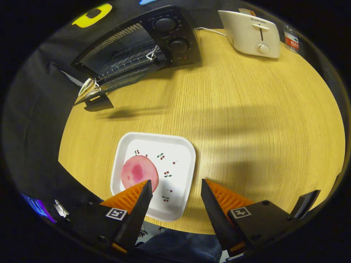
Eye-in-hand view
Taking depth into account, the wooden table located at <251, 120> and the white plate located at <174, 146> are 13 centimeters apart.
From the ham slice located at <139, 172> to the spot at <216, 77> it is 24 centimeters.
Comparing the wooden table located at <251, 120> and the ham slice located at <139, 172>, the more distant object is the ham slice.
The depth at the spot at <251, 154> is 14 centimeters.
